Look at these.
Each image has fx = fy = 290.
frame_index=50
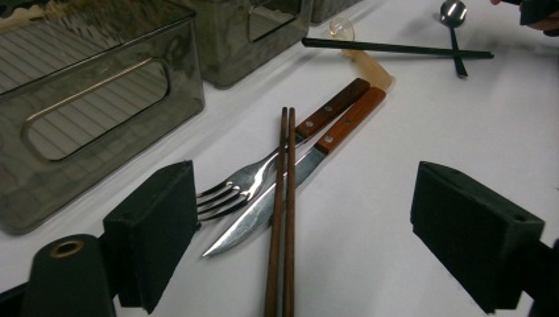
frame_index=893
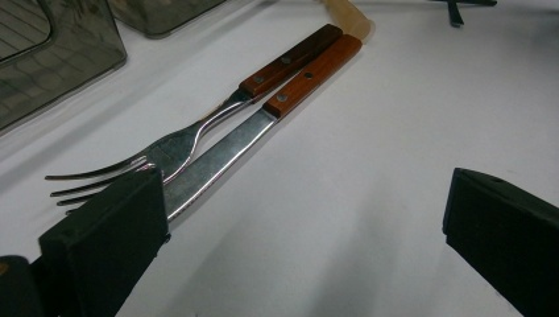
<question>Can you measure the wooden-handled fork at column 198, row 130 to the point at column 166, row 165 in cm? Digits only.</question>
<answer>2.6</answer>
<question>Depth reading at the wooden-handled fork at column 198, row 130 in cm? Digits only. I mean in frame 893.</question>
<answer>15.1</answer>
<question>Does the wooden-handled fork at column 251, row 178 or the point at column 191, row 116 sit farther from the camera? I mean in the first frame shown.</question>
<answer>point at column 191, row 116</answer>
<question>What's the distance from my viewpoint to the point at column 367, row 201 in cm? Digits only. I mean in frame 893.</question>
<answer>13.8</answer>
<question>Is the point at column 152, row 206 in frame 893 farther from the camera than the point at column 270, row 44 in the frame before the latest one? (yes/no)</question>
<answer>No.</answer>
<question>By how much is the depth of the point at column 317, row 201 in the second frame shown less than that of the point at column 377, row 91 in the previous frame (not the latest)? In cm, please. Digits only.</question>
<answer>12.0</answer>
